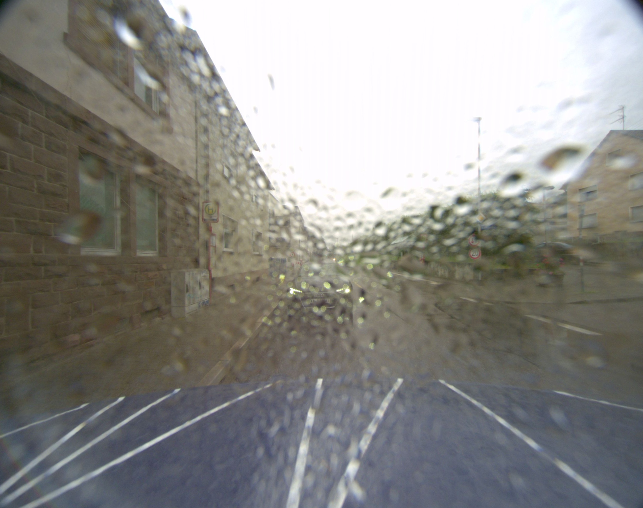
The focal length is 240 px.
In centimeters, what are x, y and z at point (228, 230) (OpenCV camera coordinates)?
(-384, -97, 979)

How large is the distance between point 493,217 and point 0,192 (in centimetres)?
1660

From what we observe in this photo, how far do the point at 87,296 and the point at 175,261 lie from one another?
2.39 metres

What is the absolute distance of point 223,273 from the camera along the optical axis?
29.0 ft

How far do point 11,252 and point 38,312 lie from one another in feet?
2.57

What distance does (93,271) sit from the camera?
3.72m

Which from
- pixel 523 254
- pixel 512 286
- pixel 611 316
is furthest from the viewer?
pixel 523 254

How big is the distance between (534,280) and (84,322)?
15.4 m

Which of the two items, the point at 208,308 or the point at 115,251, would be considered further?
the point at 208,308

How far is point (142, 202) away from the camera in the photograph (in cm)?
520

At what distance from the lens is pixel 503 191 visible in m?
14.2

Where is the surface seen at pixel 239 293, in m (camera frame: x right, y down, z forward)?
(-3.52, 1.69, 10.12)

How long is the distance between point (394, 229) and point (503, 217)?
670 inches

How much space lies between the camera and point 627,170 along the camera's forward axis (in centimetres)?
2064

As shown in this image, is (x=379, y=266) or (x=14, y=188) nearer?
(x=14, y=188)

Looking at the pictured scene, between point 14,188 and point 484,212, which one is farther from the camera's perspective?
point 484,212

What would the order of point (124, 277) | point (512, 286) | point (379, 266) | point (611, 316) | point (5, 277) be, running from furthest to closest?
point (379, 266) → point (512, 286) → point (611, 316) → point (124, 277) → point (5, 277)

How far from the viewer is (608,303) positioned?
6.80m

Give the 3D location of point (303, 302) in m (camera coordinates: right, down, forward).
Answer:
(-0.46, 1.23, 5.93)

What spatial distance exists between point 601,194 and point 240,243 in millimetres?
32557

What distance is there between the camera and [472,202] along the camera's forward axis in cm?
1442

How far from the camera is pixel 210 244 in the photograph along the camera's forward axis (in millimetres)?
6912

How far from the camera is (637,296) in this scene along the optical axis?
293 inches
